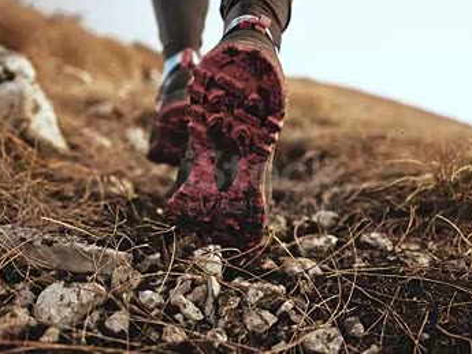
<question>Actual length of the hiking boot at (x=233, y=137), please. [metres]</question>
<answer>My estimate is 0.256 metres.</answer>
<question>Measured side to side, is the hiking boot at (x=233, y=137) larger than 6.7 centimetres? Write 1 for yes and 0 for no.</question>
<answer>1</answer>
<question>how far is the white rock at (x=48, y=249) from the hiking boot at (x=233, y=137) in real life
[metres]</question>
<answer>About 0.236 metres apart.</answer>
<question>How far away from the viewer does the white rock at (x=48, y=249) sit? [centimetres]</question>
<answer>It's about 100.6 centimetres away.</answer>
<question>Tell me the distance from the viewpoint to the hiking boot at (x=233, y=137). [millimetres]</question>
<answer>Its depth is about 1048 millimetres.</answer>
